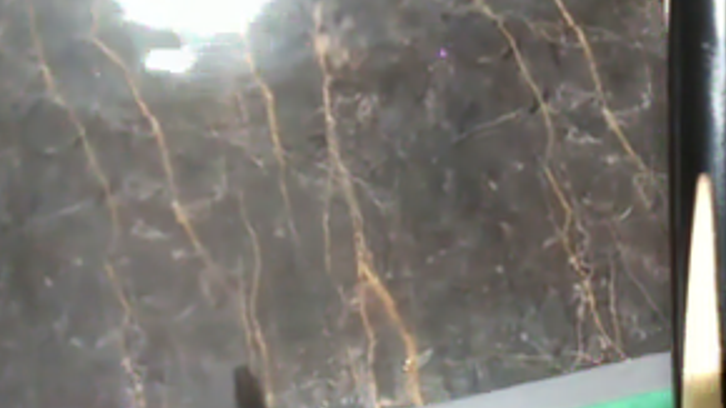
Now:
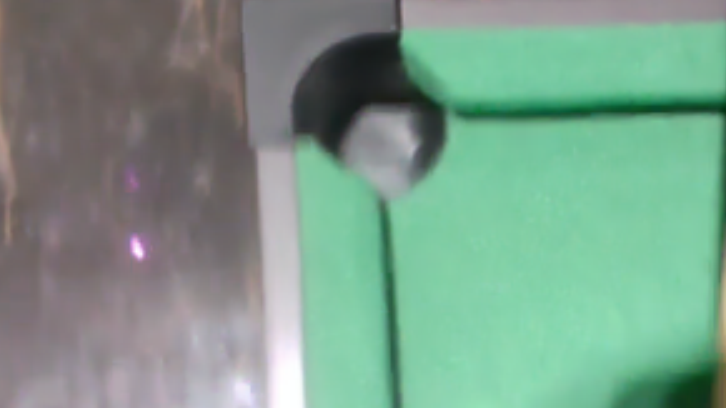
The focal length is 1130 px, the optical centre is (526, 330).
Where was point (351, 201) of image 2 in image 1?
out of view
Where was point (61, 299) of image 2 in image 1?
out of view
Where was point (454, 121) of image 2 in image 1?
out of view
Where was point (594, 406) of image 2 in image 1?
out of view
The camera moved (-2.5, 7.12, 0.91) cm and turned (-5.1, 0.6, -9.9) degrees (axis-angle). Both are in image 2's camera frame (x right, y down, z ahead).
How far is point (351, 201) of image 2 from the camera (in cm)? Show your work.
Same point in image 1: out of view, so can't triangulate
Depth: about 27.1 cm
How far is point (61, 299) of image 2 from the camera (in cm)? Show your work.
Same point in image 1: out of view, so can't triangulate
Depth: about 33.4 cm
